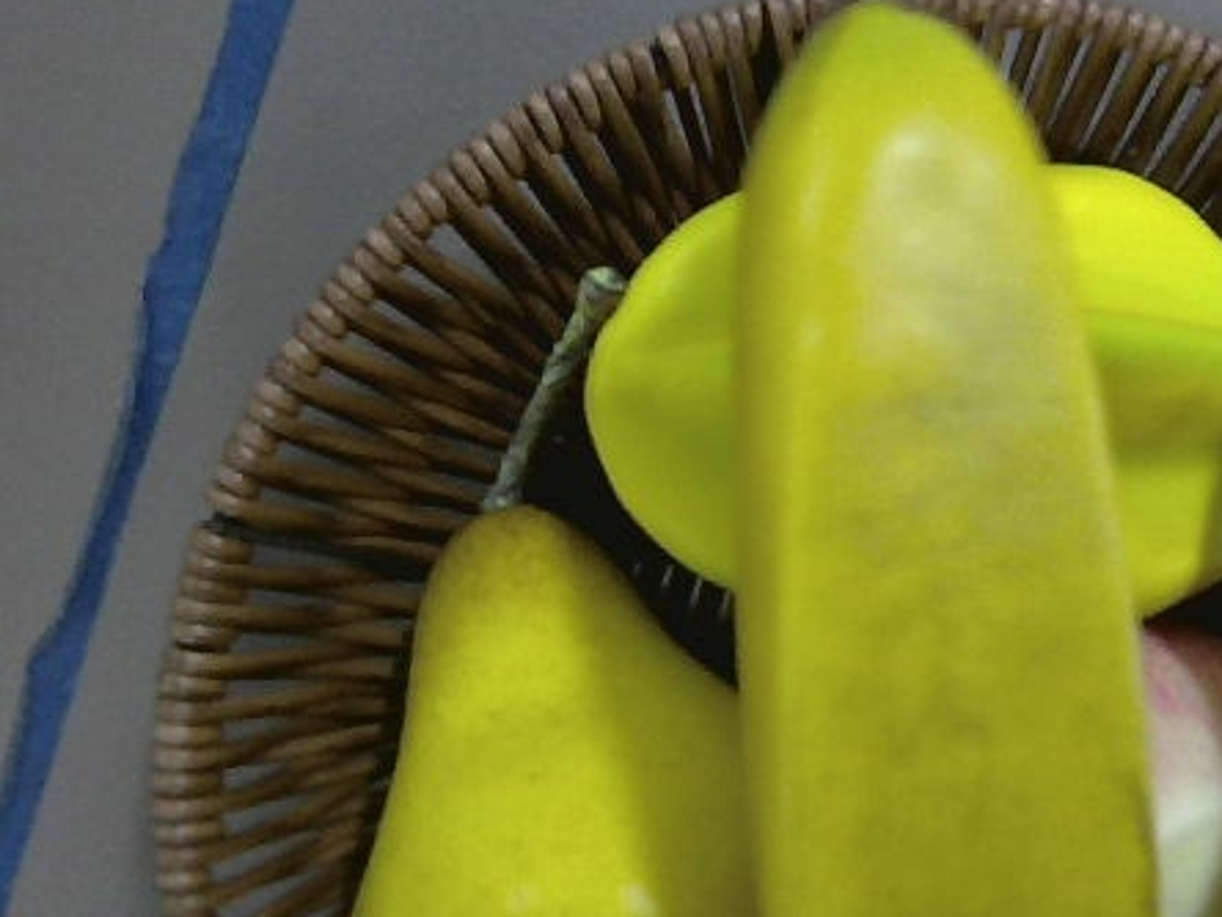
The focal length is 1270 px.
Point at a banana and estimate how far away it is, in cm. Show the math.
Location: (934, 620)
Endpoints: (740, 542), (1116, 518)
Apparent span = √((1116 − 740)² + (542 − 518)²) = 377 px
Real span ≈ 3.9 cm
Distance from the camera = focal length × real span ÷ apparent span = 1270 × 3.9 ÷ 377 = 13.1 cm
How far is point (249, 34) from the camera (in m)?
0.22
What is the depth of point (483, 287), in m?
0.19
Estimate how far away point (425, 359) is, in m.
0.19
